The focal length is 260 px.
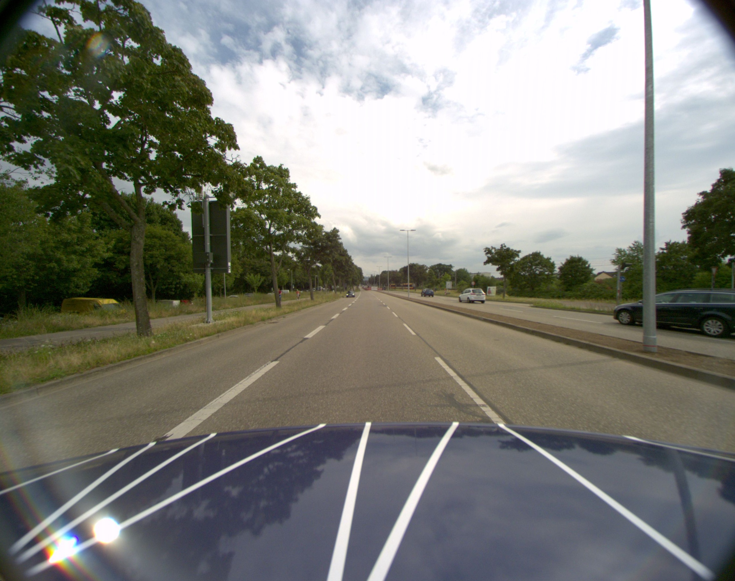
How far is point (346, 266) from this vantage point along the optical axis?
57.6m

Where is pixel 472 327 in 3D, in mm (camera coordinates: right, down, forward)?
(3916, 1284, 9774)

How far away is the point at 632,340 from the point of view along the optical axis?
288 inches

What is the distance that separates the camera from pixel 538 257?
64.7m

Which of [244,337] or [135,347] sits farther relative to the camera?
[244,337]

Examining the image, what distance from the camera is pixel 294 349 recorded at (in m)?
7.60

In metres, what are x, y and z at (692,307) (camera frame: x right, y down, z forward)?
(10.47, 0.47, 8.35)

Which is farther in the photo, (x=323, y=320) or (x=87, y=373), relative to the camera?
(x=323, y=320)

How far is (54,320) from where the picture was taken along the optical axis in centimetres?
1149

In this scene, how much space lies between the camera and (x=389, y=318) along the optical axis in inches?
521

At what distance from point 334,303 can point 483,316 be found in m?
22.5

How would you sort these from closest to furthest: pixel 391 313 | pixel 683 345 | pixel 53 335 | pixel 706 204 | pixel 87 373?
1. pixel 87 373
2. pixel 683 345
3. pixel 53 335
4. pixel 391 313
5. pixel 706 204

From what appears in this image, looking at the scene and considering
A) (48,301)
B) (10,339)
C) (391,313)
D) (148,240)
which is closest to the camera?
(10,339)

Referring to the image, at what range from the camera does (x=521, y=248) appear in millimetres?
36580

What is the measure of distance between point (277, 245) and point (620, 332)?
2152 centimetres

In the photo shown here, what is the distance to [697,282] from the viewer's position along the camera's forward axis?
4105 centimetres

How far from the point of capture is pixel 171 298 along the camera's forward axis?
42.0 meters

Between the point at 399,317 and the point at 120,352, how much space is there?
10.5m

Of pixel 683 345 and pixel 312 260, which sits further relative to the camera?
pixel 312 260

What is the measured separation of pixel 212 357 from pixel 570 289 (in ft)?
222

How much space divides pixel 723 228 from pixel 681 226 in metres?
3.96

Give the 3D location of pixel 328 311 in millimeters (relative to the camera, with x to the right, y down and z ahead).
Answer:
(-3186, 1448, 20534)

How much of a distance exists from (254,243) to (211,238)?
9682mm
